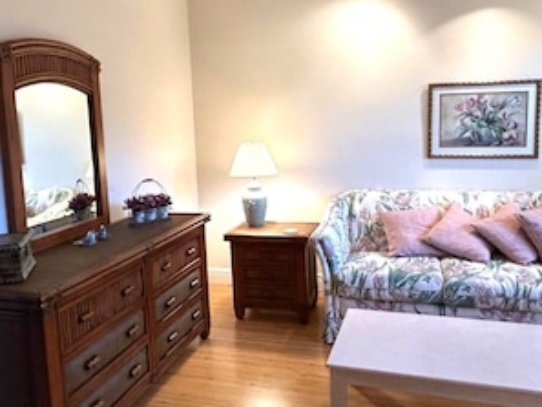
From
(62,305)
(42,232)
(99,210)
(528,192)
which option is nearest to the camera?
(62,305)

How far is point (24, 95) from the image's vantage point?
2.32 metres

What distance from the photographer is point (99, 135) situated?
286cm

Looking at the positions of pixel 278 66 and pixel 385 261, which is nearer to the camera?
pixel 385 261

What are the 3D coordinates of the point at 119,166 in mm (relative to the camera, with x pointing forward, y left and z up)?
(3162, 977, 242)

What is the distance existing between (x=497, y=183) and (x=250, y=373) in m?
2.24

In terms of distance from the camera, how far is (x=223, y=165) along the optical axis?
428 centimetres

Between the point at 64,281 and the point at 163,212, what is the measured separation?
3.99 feet

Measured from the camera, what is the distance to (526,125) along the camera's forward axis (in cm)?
358

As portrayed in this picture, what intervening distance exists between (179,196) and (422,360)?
2396 millimetres

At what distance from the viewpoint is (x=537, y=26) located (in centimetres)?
346

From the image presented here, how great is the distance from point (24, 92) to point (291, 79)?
2188mm

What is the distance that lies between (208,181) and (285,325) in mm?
1437

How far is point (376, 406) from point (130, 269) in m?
1.42

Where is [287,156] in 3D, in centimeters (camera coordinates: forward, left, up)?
(412, -13, 40)

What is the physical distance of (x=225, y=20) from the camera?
158 inches

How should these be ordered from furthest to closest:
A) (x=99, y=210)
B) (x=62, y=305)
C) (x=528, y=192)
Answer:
(x=528, y=192) > (x=99, y=210) > (x=62, y=305)

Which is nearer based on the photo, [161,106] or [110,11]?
[110,11]

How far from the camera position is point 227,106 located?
4.15 metres

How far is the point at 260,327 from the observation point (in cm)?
359

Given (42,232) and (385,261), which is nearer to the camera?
(42,232)

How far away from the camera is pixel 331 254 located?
321cm

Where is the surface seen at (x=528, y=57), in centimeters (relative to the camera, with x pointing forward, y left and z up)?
(351, -179, 103)
